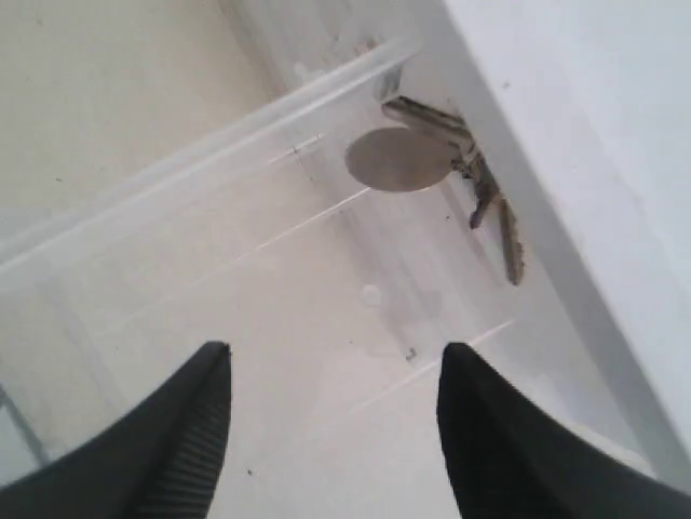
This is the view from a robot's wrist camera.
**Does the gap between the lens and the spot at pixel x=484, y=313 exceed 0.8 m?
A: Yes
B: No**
B

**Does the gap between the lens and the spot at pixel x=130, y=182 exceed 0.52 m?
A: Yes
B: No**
B

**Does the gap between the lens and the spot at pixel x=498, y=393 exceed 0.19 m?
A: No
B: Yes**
A

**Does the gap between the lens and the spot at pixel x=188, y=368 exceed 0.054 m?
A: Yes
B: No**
A

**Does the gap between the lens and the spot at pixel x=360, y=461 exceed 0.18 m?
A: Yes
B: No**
A

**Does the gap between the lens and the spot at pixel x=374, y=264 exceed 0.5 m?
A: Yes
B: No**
B

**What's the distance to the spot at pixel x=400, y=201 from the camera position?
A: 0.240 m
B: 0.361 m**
B

